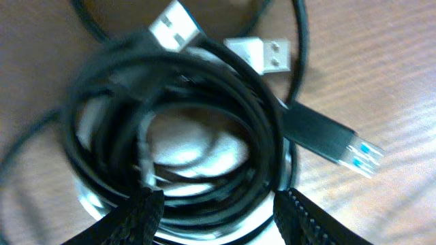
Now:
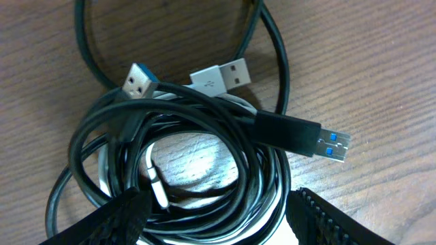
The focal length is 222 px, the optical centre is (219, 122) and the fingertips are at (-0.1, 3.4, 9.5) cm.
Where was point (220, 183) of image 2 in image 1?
[211, 170]
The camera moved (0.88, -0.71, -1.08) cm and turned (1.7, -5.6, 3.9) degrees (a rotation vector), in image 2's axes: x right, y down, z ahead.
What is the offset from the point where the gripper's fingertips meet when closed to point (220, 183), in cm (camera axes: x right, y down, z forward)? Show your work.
Same point in image 1: (211, 170)
Lens distortion: small
Without the rotation = (211, 170) rotated by (-1.7, 5.6, -3.9) degrees = (236, 177)
Disparity in x = 236 - 220 = 16 px
Pixels from centre = 236 - 219 = 17 px
Depth = (focal length × move right - pixels from centre × move ahead) / disparity = (222 × 0.88 - 17 × (-1.08)) / 16 = (195.36 - (-18.36)) / 16 = 213.72 / 16 = 13.4 cm
Right of the camera = (x - centre x) × depth / focal length = (220 - 219) × 13.4 / 222 = 0.1 cm
Down from the camera = (y - centre y) × depth / focal length = (183 - 122) × 13.4 / 222 = 3.7 cm
From the fingertips = (right, down, depth) - fingertips = (0.1, 3.7, 13.4) - (-0.1, 3.4, 9.5) = (0.2, 0.3, 3.9) cm
Would closing now pinch that exact spot? no
